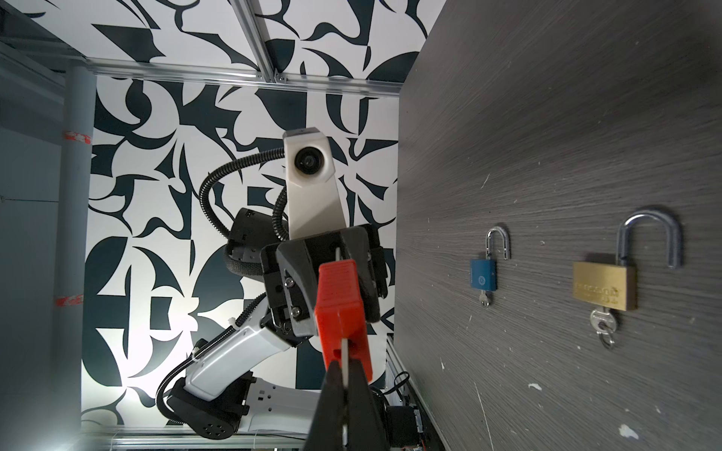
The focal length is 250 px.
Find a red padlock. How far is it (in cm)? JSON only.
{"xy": [337, 297], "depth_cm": 10.5}
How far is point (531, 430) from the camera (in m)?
0.239
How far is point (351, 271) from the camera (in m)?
0.119
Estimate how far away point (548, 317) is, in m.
0.226
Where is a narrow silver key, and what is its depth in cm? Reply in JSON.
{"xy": [344, 351], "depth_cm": 9.4}
